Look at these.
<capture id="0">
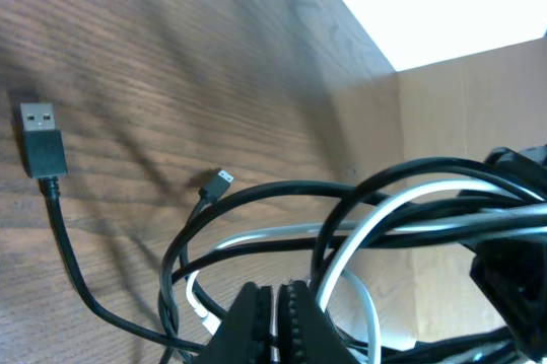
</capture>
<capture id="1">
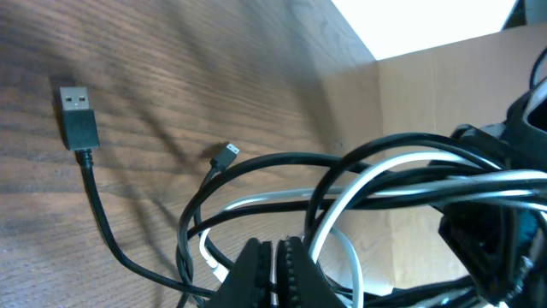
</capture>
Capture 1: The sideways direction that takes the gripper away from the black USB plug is right.
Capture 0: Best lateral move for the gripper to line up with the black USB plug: left.
